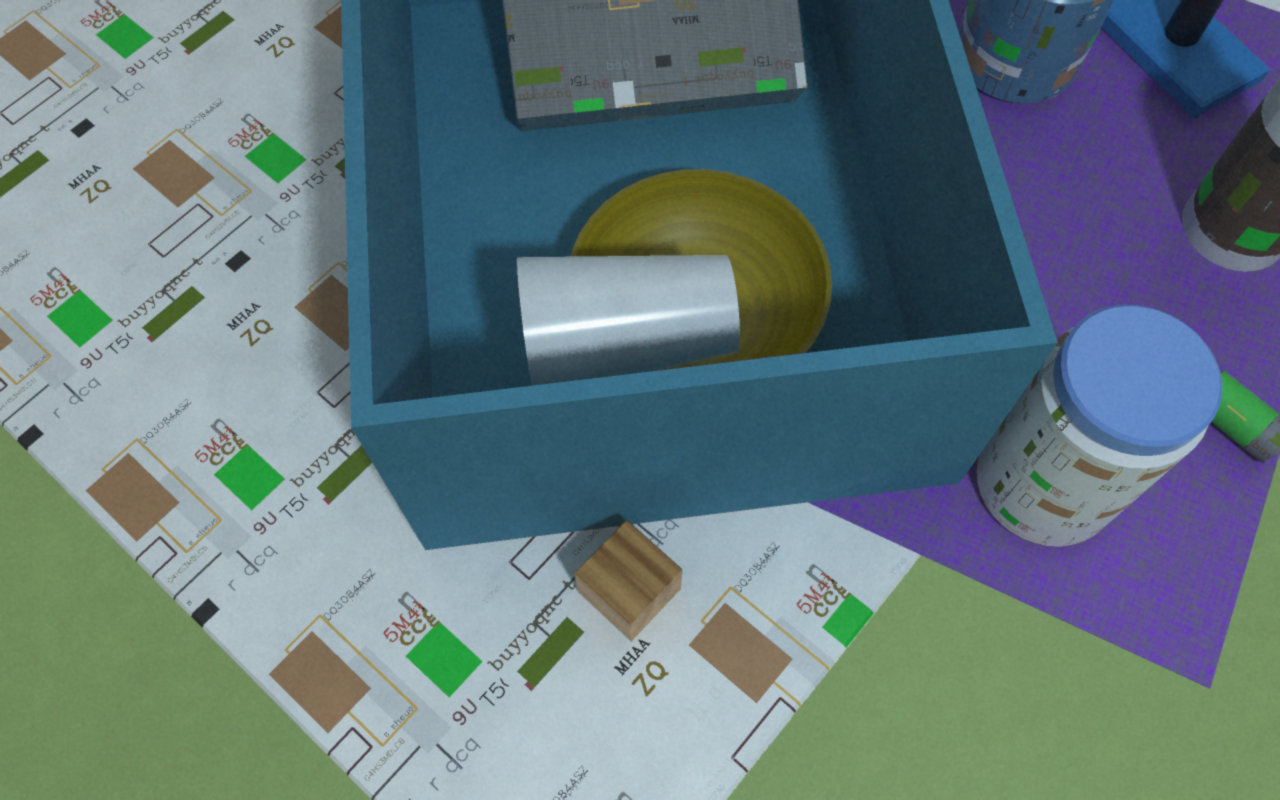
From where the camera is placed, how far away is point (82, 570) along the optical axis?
1.496 m

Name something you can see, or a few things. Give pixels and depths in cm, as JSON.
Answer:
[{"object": "jar", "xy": [1099, 424], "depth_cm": 49.9}, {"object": "cup", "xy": [625, 314], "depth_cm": 56.5}]

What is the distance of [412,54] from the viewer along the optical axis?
76.3 centimetres

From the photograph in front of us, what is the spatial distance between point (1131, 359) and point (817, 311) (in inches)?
7.17

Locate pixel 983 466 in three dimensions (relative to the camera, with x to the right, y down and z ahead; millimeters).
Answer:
(188, 36, 621)

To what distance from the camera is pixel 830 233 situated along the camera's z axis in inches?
27.74

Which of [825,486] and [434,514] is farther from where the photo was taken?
[825,486]

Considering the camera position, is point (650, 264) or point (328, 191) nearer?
point (650, 264)

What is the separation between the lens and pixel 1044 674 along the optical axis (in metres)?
1.428

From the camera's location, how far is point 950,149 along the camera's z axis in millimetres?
560

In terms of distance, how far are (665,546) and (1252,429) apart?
1.083 feet

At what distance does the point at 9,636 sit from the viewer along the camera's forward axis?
4.790 feet

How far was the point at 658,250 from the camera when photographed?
0.692 metres

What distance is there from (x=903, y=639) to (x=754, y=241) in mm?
902

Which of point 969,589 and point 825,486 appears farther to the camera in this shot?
point 969,589

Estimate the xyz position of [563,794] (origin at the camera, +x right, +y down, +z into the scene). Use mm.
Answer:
(-38, 198, 571)

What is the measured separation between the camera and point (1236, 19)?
77.8 cm

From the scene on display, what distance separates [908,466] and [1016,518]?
65 mm
